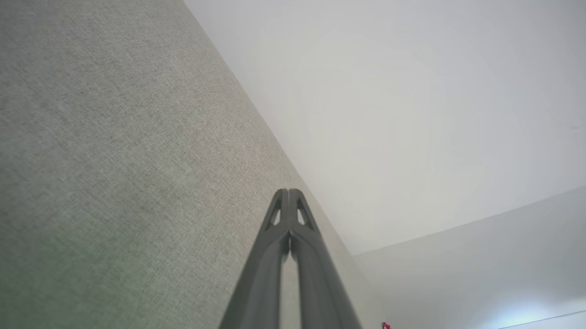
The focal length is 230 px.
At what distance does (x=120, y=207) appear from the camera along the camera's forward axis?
0.472 ft

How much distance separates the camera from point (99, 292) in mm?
119

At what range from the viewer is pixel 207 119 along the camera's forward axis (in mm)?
260

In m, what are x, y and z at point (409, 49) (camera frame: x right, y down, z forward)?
(0.254, -0.237, 0.488)

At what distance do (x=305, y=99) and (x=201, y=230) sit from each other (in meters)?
0.452

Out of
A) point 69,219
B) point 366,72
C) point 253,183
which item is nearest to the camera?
point 69,219

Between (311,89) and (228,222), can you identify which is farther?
(311,89)

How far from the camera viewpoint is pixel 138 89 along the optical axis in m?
0.193

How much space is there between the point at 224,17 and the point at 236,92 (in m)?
0.255

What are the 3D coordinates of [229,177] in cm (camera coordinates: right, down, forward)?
(-7.0, 2.2, 24.7)

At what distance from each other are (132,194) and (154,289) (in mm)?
65

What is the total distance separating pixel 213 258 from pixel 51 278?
0.334ft

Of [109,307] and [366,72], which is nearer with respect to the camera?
[109,307]

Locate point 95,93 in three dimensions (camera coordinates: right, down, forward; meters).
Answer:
(-0.144, -0.046, 0.158)

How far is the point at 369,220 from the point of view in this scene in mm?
758

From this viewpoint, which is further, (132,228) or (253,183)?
(253,183)

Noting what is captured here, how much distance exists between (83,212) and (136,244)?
0.036 meters

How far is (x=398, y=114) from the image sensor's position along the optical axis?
0.568 meters

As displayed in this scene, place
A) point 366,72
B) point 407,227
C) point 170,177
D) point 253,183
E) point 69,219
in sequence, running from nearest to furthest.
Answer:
point 69,219
point 170,177
point 253,183
point 366,72
point 407,227

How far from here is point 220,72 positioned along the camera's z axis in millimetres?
347

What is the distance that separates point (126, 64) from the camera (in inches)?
7.55

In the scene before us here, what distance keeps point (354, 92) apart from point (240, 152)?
379 millimetres

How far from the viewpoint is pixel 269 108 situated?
594mm
